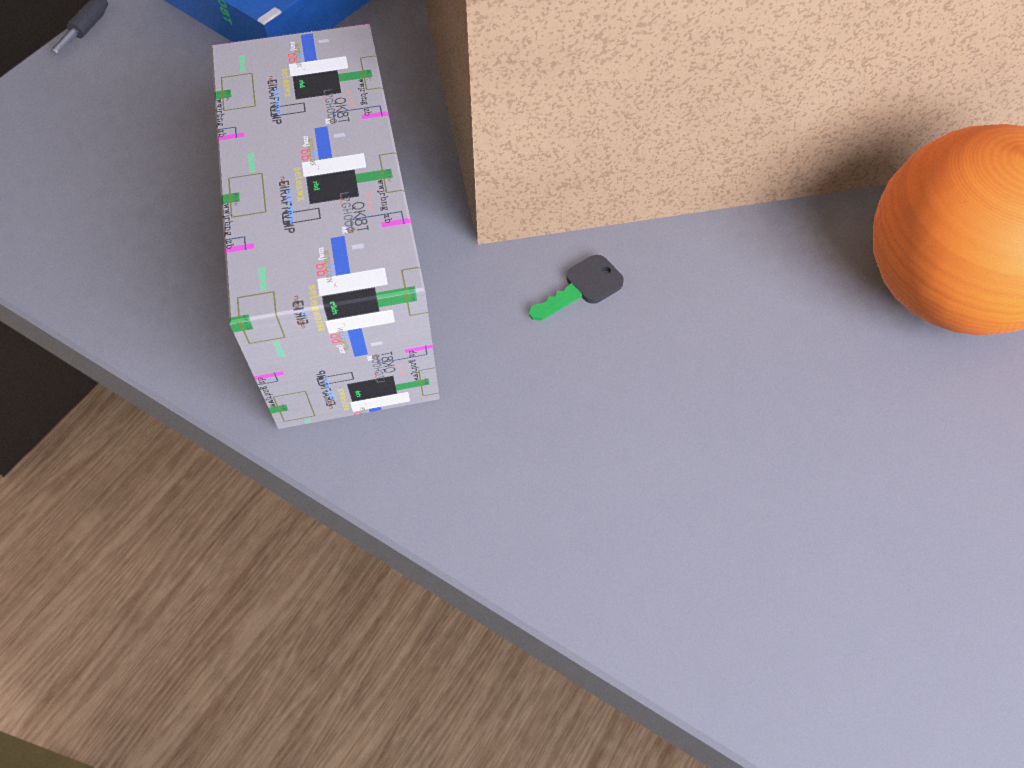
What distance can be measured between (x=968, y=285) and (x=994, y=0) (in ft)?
0.351

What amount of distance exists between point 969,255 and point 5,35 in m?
0.816

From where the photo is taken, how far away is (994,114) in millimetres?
385

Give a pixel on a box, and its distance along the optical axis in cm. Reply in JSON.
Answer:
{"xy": [318, 228], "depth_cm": 30.4}

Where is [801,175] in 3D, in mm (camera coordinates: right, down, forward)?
(127, -91, 395)

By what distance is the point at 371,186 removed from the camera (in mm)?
314

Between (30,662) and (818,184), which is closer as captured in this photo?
(818,184)

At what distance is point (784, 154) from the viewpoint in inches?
14.99

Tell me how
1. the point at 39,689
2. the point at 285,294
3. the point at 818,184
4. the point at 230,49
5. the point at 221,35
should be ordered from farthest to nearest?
the point at 39,689
the point at 221,35
the point at 818,184
the point at 230,49
the point at 285,294

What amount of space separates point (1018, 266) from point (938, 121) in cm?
9.8

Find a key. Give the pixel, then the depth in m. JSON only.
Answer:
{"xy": [583, 286], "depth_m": 0.377}

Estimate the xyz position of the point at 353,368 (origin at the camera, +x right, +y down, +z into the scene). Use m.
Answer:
(-0.056, -0.006, 0.321)

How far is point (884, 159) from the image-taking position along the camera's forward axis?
39.6 cm

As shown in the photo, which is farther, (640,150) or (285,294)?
(640,150)

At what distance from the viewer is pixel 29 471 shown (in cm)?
104.9

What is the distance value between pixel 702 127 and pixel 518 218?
83 millimetres

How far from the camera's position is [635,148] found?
1.184ft

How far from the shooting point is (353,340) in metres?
0.306

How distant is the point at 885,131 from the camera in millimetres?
381
